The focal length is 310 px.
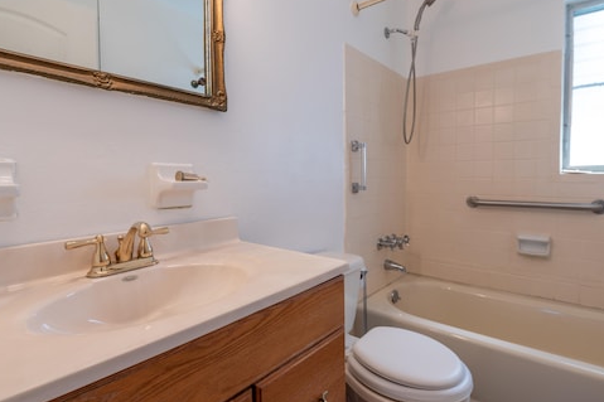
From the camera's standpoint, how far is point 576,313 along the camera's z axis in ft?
5.31

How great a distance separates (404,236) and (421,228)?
0.15 m

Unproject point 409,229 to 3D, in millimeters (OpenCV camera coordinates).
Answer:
(788, 207, 2258)

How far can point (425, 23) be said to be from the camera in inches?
82.9

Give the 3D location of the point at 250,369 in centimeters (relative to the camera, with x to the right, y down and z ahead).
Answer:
(-9, 29, 54)

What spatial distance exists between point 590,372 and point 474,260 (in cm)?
91

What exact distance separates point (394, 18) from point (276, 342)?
212 cm

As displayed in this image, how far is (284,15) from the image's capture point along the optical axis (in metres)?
1.23

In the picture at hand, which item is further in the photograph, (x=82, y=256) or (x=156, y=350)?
(x=82, y=256)

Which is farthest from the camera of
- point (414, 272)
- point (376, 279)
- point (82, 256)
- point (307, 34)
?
point (414, 272)

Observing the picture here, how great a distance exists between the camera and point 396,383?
995 mm

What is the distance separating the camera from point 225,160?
1.05 metres

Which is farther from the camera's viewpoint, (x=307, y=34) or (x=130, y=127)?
(x=307, y=34)

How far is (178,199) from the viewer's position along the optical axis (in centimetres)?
93

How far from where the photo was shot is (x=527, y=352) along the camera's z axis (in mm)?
1256

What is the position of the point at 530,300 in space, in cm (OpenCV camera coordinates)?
(131, 57, 177)

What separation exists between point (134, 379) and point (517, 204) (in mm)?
2050

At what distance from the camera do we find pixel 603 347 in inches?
60.8

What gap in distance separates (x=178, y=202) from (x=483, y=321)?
6.18 ft

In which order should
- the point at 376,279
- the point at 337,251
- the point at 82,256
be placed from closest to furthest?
the point at 82,256, the point at 337,251, the point at 376,279

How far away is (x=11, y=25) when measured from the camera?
66cm

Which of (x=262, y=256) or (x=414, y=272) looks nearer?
(x=262, y=256)

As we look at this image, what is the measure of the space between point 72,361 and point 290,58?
3.96ft
